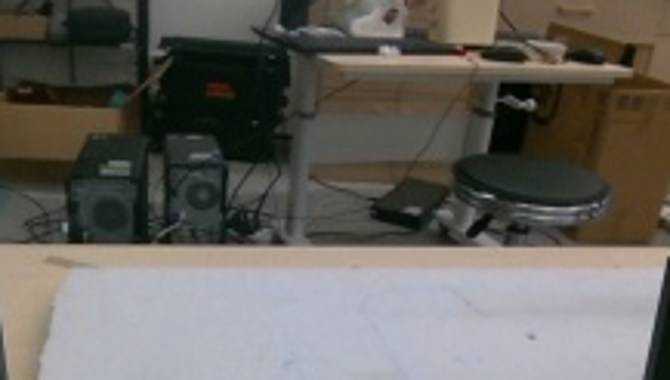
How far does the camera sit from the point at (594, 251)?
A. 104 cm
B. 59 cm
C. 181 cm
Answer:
B
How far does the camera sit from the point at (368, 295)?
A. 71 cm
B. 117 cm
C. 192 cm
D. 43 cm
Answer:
D
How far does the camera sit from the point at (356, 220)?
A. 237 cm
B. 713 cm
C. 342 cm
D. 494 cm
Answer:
A
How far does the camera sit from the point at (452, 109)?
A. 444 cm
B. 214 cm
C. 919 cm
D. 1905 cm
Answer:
B
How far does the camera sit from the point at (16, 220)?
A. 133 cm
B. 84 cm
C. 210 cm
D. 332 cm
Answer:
C
